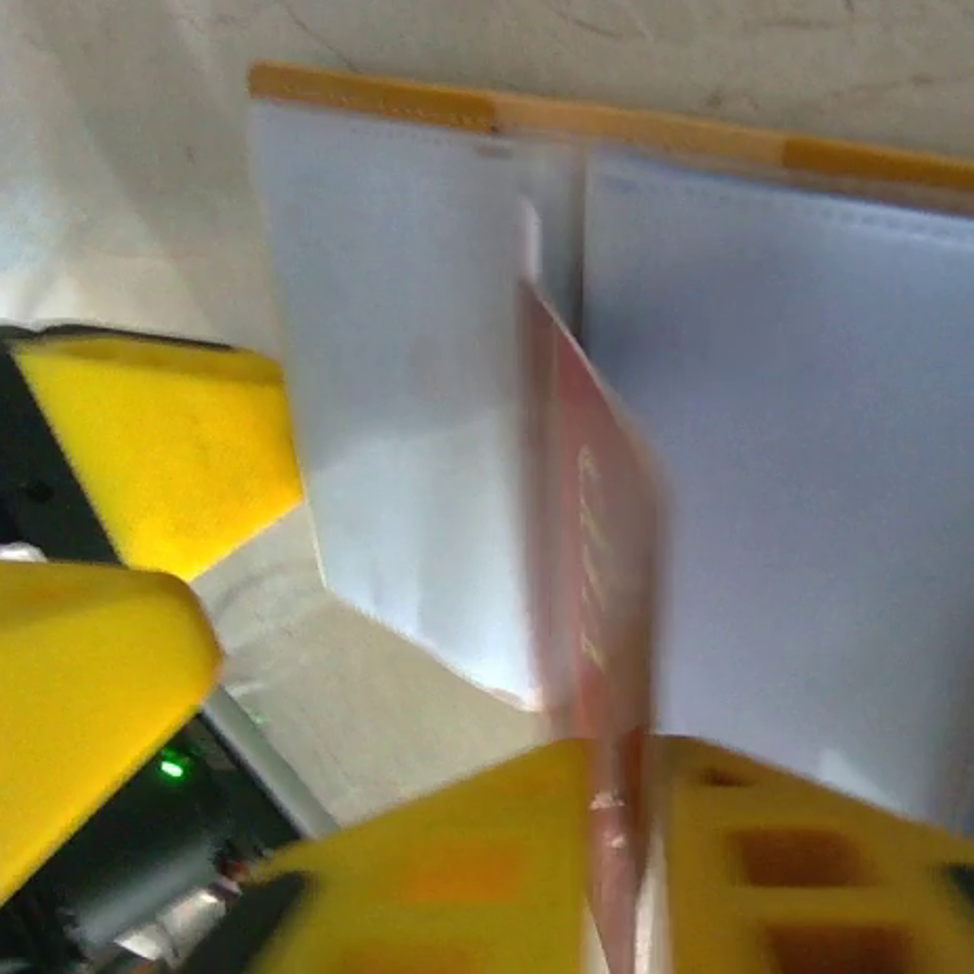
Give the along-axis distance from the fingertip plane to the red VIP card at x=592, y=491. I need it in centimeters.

1.6

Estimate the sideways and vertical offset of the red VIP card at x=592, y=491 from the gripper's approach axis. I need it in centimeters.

left: 0.4, up: 2.9

